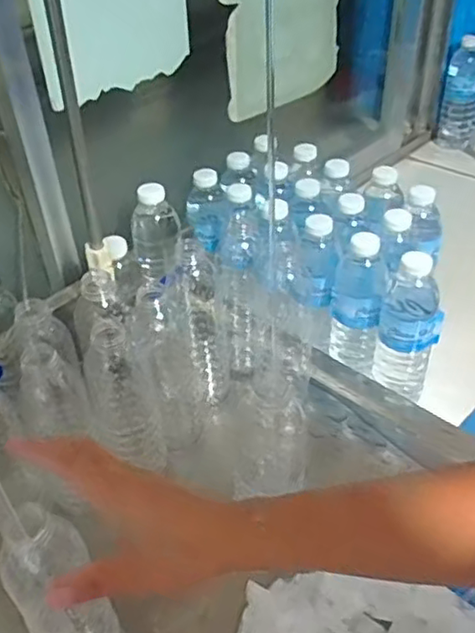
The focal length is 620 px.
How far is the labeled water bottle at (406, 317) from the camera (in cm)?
68.5
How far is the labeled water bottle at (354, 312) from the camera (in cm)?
71.5
